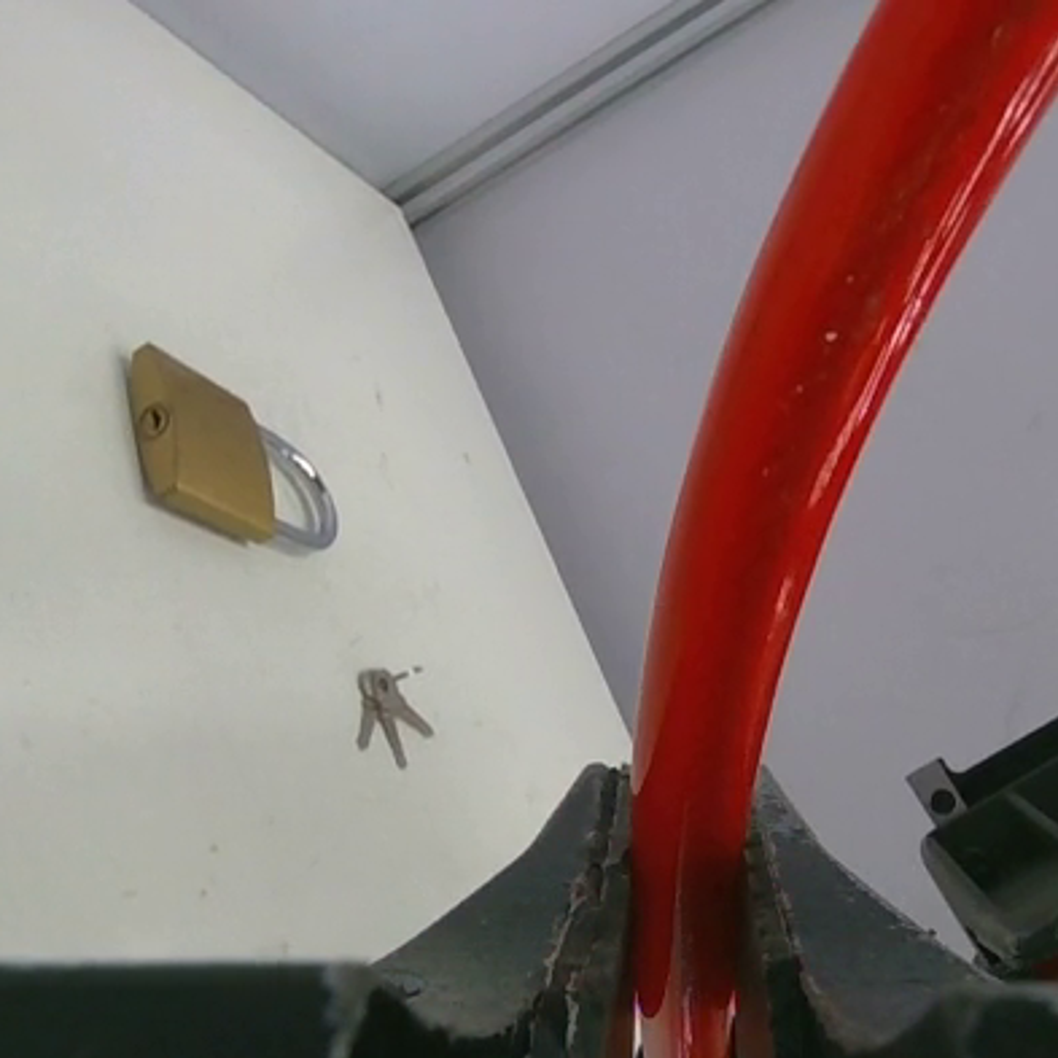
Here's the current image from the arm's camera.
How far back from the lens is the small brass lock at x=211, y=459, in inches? The camera is 15.3 in from the small brass lock at x=211, y=459.
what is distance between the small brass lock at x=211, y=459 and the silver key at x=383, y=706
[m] Best guess: 0.122 m.
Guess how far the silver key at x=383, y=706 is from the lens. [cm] 45.0 cm, roughly.
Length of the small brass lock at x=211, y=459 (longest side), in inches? close to 3.8 in
